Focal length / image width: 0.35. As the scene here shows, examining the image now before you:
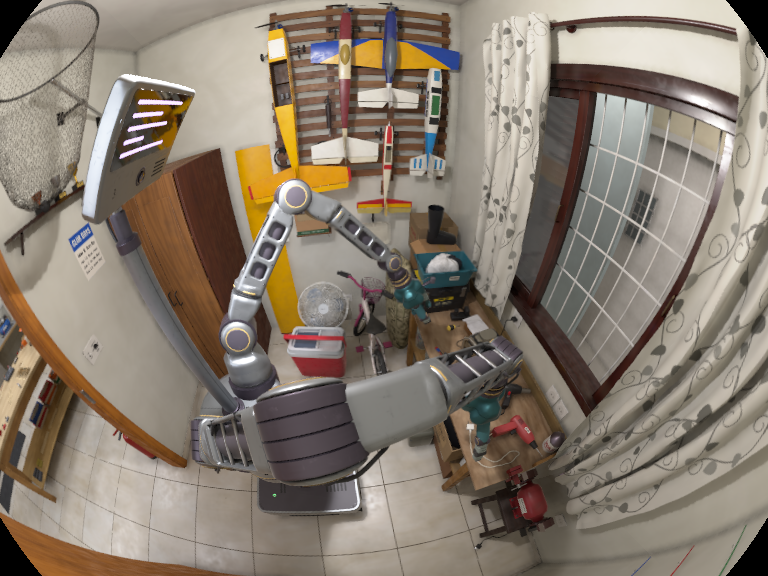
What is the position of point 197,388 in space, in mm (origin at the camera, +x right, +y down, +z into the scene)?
(-1713, 923, 1944)

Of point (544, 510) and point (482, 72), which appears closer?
point (544, 510)

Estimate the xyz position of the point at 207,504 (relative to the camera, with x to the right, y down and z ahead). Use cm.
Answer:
(-129.0, 158.2, 120.9)

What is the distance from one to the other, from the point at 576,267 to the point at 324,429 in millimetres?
2576

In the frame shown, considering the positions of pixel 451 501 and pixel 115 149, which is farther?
pixel 451 501

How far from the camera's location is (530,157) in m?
0.98

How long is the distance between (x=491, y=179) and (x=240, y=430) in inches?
60.41

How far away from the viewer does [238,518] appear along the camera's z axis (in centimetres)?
118.5

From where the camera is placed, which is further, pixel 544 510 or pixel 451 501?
pixel 451 501

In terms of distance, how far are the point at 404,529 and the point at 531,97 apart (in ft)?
7.99

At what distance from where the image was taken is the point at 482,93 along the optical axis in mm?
1311

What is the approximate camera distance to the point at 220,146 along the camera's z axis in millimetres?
1532

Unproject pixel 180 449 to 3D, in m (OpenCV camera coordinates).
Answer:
(-1.611, 1.279, 1.429)

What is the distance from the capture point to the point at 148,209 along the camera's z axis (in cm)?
105.7

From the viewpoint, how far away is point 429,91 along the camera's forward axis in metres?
1.43

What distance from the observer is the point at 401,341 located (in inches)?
94.06

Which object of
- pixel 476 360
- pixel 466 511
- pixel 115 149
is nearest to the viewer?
pixel 115 149

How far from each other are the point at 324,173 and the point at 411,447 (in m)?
2.01

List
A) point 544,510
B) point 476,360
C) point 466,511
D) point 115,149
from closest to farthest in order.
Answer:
point 115,149 → point 476,360 → point 544,510 → point 466,511

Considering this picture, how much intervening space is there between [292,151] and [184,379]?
202.2 cm

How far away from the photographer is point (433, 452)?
1.69 meters

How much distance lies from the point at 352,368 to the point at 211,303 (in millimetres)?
1311

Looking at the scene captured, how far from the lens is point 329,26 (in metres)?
1.14
